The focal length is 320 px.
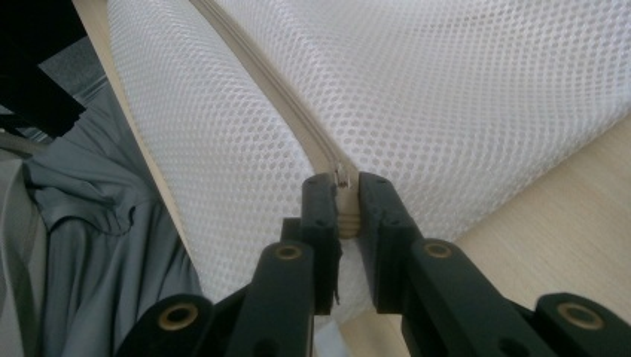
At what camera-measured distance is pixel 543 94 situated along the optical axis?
6.87 inches

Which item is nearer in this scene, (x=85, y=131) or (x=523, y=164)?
(x=523, y=164)

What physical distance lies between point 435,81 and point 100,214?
0.30 meters

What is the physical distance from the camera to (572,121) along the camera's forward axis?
0.15 metres

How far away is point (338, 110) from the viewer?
0.16m

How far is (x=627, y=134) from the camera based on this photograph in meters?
0.16

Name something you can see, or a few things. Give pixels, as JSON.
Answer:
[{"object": "zip", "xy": [298, 127]}]

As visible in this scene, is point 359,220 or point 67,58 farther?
point 67,58

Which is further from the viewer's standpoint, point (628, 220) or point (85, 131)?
point (85, 131)

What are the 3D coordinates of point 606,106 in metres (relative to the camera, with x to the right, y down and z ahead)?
(0.144, -0.036, 0.159)

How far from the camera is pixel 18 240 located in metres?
0.25

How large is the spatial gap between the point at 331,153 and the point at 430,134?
0.162 feet

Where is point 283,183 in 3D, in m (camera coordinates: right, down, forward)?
(-0.012, 0.002, 0.125)

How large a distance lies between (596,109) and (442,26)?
95 mm

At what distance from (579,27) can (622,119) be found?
0.06 metres

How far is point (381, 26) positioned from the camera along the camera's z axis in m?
0.21

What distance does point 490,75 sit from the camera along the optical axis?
0.603ft

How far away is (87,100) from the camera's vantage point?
51.92 inches
